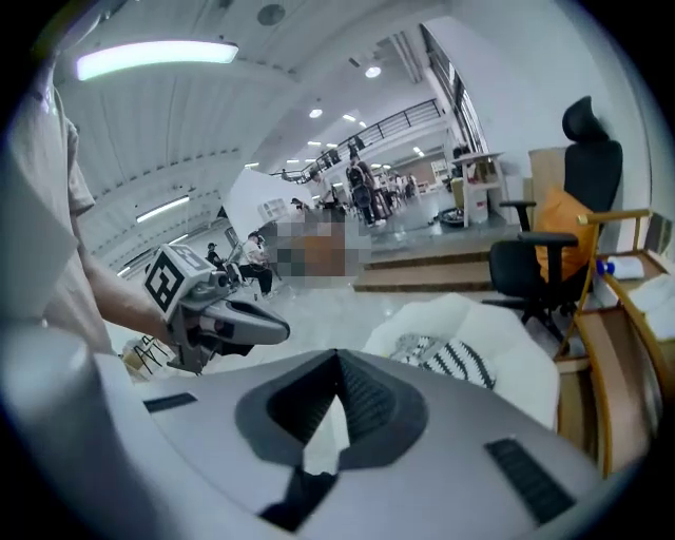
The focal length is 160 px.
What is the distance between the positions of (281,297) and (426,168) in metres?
6.267

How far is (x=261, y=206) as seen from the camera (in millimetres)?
4772

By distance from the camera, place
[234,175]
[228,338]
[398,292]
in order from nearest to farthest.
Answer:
[228,338] < [398,292] < [234,175]

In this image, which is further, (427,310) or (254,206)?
(254,206)

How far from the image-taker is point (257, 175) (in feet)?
15.079

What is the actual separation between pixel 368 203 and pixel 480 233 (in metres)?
2.286

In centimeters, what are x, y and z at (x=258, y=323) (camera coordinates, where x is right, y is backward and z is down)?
(-9.6, -16.9, 6.0)

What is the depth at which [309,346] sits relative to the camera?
135.6cm

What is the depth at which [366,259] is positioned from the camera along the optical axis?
208.3 centimetres

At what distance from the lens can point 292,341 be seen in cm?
150.3

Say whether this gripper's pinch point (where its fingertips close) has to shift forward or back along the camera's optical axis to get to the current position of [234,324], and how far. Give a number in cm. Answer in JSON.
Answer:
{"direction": "forward", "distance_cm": 5.2}

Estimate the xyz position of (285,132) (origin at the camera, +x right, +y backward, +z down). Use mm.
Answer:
(-1935, -4279, -4858)

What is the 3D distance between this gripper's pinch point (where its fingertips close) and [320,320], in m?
1.637

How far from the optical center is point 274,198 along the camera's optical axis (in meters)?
5.204

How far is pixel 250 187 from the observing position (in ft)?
14.495

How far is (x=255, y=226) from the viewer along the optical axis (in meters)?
4.638

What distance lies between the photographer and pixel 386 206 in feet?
12.592

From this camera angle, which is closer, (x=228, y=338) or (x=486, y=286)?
(x=228, y=338)

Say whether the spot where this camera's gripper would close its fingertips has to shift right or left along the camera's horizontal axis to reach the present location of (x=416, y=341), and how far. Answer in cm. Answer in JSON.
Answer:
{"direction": "right", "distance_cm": 36.8}

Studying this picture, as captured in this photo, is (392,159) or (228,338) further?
(392,159)

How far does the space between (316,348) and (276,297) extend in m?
1.675

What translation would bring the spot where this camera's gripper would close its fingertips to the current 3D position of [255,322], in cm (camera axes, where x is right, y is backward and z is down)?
(-9.3, -6.2, 0.5)

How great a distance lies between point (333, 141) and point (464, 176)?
608.4cm

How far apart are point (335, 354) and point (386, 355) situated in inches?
30.00

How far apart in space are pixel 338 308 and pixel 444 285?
1.087m

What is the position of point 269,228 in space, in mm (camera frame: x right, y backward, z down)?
(-1930, -3986, -1189)

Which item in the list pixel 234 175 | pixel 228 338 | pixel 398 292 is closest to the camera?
pixel 228 338
